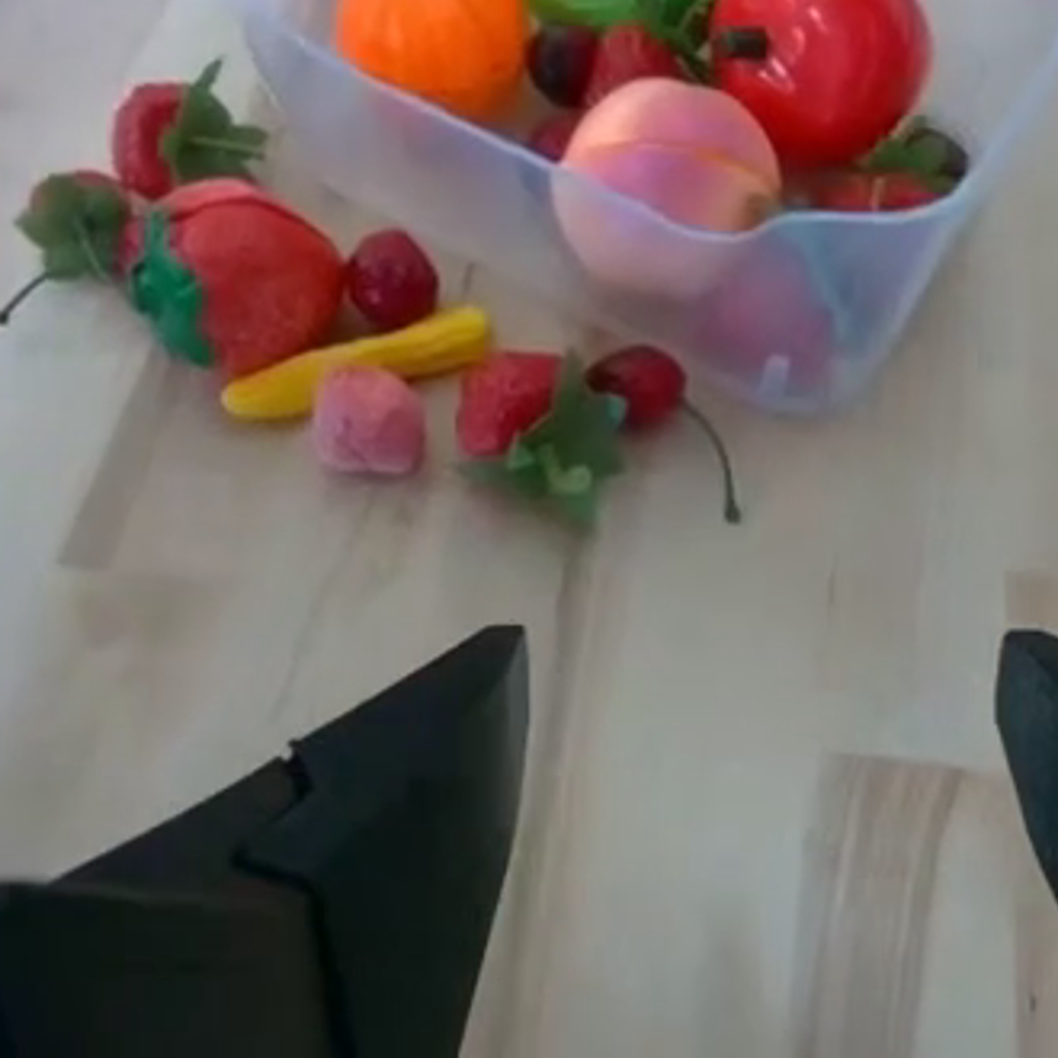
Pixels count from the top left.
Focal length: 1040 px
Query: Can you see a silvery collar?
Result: nope
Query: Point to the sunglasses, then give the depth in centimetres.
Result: This photo doesn't show any sunglasses.
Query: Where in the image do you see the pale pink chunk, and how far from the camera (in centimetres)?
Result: (367, 421), 23.4cm
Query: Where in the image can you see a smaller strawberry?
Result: (168, 136)
